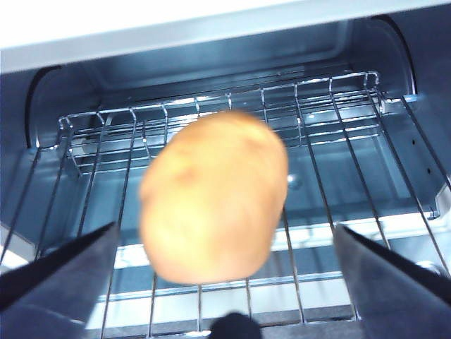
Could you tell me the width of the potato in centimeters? 6.3 centimeters
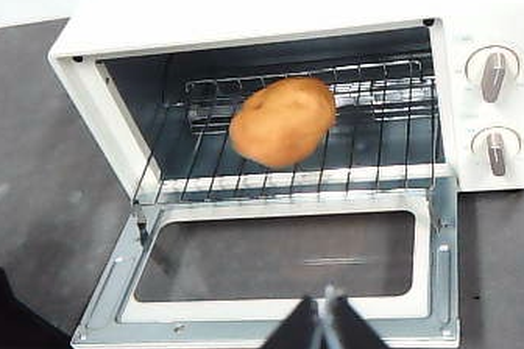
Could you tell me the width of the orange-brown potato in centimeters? 6.1 centimeters
